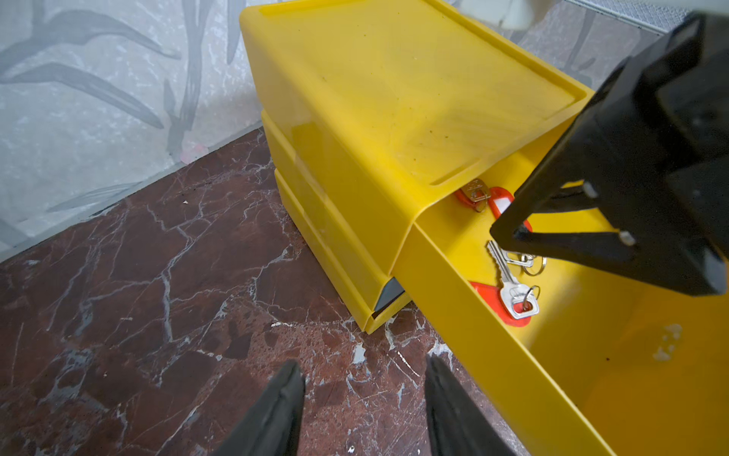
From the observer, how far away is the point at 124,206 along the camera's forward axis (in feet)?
1.146

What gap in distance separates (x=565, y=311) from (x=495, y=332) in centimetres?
10.7

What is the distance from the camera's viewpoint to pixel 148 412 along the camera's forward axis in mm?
241

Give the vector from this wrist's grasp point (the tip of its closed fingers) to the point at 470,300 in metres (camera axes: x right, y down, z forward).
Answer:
(0.048, -0.020, 0.019)

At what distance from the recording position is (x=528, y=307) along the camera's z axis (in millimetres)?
170

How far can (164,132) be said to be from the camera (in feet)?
1.262

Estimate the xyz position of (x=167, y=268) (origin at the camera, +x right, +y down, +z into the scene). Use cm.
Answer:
(-23.8, 4.8, 31.2)

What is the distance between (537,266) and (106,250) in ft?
1.523

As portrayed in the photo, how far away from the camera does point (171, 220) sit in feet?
1.135

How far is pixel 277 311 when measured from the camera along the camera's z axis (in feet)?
0.983

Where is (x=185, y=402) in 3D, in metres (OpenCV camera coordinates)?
(-0.172, 0.160, 0.247)

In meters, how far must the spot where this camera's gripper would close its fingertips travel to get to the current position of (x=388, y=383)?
0.211

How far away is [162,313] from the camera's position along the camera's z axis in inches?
11.26

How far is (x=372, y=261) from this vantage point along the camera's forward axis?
0.579 ft

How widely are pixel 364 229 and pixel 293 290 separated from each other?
18.9 cm

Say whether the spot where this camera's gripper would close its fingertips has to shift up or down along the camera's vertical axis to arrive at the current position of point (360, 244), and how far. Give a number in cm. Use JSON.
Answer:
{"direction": "up", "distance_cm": 3.9}

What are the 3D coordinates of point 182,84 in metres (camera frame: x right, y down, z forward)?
(-0.261, -0.193, 0.370)

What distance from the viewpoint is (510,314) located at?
16.4 cm

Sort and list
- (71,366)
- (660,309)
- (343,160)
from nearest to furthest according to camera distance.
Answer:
1. (343,160)
2. (660,309)
3. (71,366)

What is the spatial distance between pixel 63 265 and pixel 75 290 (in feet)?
0.133

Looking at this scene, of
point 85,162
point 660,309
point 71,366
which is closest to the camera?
point 660,309

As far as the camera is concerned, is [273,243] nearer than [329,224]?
No

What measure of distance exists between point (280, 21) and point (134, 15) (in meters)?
0.248

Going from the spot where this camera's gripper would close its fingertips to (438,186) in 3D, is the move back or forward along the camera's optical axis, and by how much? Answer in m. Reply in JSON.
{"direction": "forward", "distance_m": 0.023}

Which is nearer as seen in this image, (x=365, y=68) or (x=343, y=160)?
(x=343, y=160)

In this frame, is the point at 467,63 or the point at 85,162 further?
the point at 85,162

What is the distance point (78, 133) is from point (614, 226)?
50.8 cm
